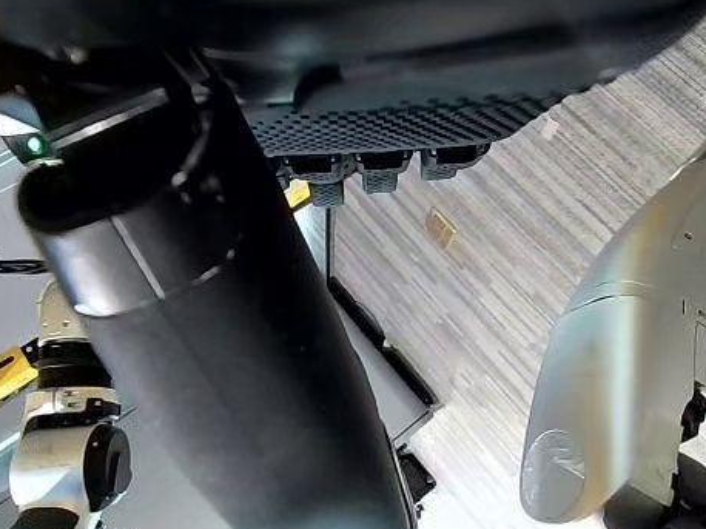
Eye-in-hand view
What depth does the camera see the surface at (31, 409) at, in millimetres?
roughly 380 millimetres
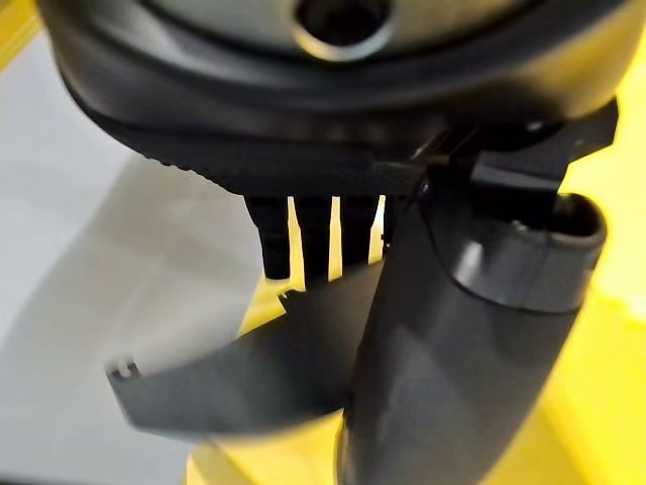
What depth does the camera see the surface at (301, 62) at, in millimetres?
roughly 55 millimetres
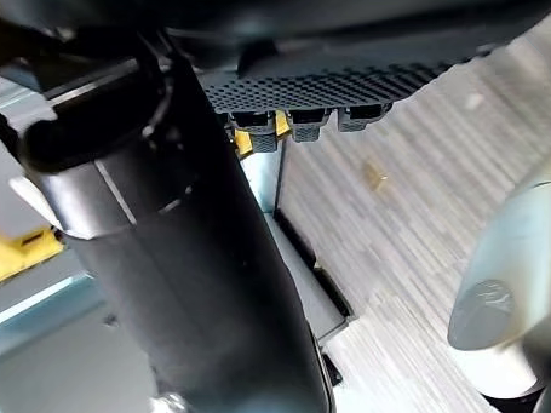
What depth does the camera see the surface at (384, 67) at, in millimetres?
roughly 72 millimetres
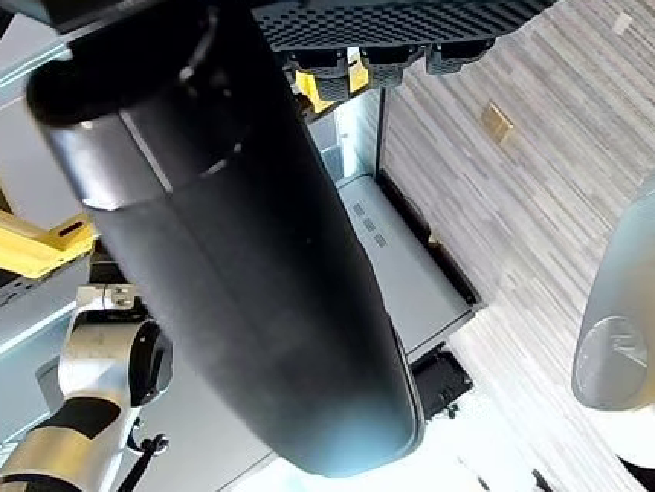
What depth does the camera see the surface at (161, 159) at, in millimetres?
roughly 59 millimetres
